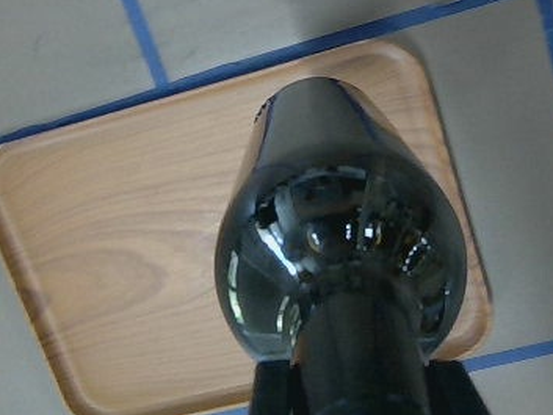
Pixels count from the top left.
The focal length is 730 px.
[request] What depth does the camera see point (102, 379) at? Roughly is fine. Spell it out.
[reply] twenty-one inches
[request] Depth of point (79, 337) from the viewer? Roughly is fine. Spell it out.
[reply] twenty-one inches
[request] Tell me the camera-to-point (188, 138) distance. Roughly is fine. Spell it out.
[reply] nineteen inches
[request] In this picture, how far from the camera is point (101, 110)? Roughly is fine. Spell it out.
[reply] nineteen inches
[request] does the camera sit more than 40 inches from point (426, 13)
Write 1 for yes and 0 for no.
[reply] 0
